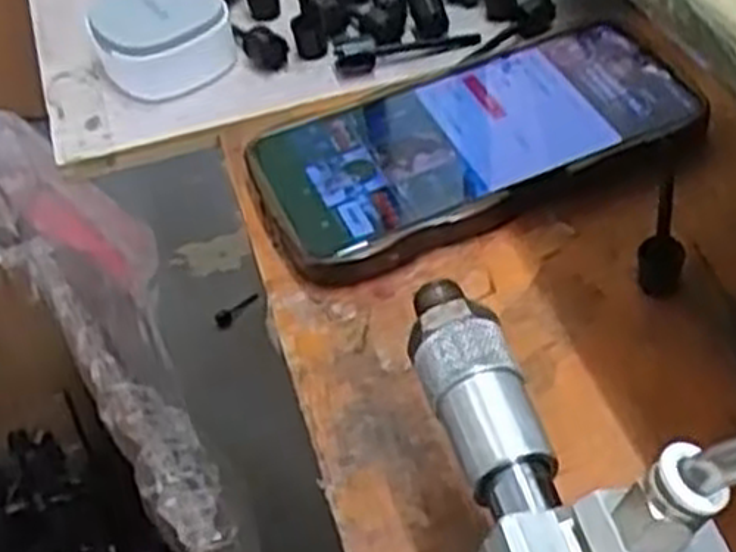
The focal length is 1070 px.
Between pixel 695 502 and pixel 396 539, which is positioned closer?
pixel 695 502

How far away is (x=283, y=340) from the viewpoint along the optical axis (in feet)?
1.19

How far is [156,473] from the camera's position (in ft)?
2.13

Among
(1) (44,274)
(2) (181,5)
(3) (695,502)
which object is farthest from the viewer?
(1) (44,274)

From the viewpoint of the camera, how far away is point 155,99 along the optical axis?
0.46m

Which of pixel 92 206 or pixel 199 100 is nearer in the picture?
pixel 199 100

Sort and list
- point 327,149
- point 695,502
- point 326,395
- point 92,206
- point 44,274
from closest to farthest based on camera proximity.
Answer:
point 695,502 < point 326,395 < point 327,149 < point 44,274 < point 92,206

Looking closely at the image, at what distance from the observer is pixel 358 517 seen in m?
0.31

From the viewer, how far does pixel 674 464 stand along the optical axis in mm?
188

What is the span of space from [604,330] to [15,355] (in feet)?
1.93

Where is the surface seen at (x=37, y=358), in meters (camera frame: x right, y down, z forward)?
(-0.247, 0.062, 0.836)

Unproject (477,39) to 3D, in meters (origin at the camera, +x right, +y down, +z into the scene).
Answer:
(0.047, -0.102, 0.461)

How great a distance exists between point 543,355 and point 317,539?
0.79 meters

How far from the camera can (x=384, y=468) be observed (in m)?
0.32

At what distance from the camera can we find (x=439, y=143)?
0.40 meters

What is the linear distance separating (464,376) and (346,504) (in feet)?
0.27

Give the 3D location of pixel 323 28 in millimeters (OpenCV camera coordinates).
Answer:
(-19, -105, 463)

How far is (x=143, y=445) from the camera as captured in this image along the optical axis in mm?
664

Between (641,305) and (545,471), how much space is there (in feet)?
0.41

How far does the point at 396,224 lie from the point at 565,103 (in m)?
0.09

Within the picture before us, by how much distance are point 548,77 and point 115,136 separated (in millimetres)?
175

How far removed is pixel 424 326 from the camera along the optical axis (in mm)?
266

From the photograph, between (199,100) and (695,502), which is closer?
(695,502)
